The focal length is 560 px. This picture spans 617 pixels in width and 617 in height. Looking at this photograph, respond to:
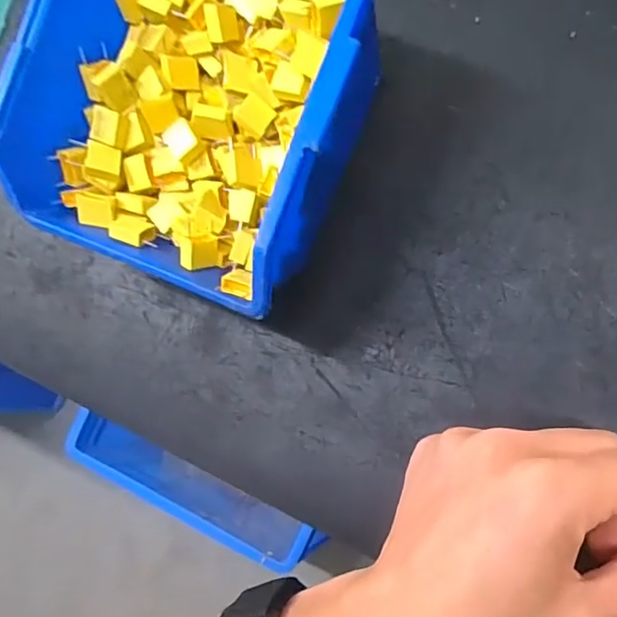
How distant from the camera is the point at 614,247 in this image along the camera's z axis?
0.722 ft

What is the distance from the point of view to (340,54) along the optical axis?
20.7 centimetres

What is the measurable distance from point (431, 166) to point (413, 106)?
2.8 cm

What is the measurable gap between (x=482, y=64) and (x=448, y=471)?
17.9 cm

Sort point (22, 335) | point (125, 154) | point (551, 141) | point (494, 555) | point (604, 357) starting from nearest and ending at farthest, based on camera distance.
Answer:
point (494, 555)
point (604, 357)
point (551, 141)
point (125, 154)
point (22, 335)

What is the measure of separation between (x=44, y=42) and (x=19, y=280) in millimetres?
115

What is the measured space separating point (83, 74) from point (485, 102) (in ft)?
0.53

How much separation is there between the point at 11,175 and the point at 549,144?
8.38 inches

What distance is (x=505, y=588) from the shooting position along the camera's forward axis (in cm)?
15.0

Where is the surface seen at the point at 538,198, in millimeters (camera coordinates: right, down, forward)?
(99, -47, 236)

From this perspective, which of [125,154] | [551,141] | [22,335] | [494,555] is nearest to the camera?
[494,555]

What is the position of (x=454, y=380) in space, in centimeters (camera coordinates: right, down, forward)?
(6.4, 3.1, 23.3)

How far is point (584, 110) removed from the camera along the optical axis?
23.6 centimetres

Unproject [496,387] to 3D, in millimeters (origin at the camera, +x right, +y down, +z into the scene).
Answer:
(81, 33, 225)

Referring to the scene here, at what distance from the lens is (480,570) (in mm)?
154

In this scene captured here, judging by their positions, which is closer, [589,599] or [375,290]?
[589,599]

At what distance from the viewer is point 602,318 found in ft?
0.71

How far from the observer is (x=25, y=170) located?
26.1 cm

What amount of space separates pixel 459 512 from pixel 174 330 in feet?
0.56

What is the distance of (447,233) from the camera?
0.25 meters

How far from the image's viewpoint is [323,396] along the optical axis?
0.25 meters

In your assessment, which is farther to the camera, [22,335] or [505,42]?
[22,335]
